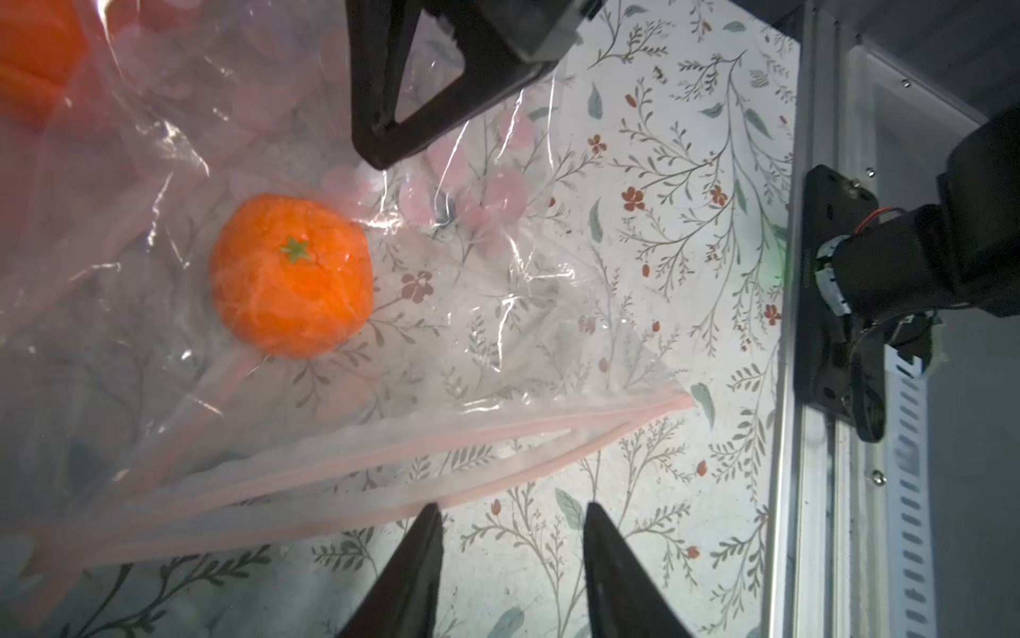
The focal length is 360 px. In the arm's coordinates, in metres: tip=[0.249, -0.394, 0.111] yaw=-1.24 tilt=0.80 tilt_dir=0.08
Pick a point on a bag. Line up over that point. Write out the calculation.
Bag: pixel (182, 442)
Where the gripper would land: (465, 481)
Error right in the image ≈ -0.127 m
Error up in the image ≈ 0.019 m
Image right, in the arm's axes = (cos(yaw), sin(yaw)) = (cos(-1.24), sin(-1.24)) = (0.325, -0.946)
Image up, in the arm's axes = (-sin(yaw), cos(yaw)) = (0.946, 0.325)
Move = error right · image right + error up · image up = -0.127 · (0.325, -0.946) + 0.019 · (0.946, 0.325) = (-0.023, 0.126) m
New position = tip + move = (0.249, -0.394) + (-0.023, 0.126) = (0.226, -0.268) m
Length of the move = √((-0.023)² + 0.126²) = 0.128 m
Lined up before the move (within 0.02 m)? 0.128 ≥ 0.02, so no
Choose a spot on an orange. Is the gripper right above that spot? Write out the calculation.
Orange: pixel (288, 262)
Where the gripper would land: (465, 481)
Error right in the image ≈ -0.078 m
Error up in the image ≈ 0.081 m
Image right, in the arm's axes = (cos(yaw), sin(yaw)) = (cos(-1.24), sin(-1.24)) = (0.325, -0.946)
Image up, in the arm's axes = (-sin(yaw), cos(yaw)) = (0.946, 0.325)
Move = error right · image right + error up · image up = -0.078 · (0.325, -0.946) + 0.081 · (0.946, 0.325) = (0.051, 0.100) m
New position = tip + move = (0.249, -0.394) + (0.051, 0.100) = (0.300, -0.294) m
Length of the move = √(0.051² + 0.100²) = 0.112 m
Lined up (within 0.02 m)? 0.112 ≥ 0.02, so no
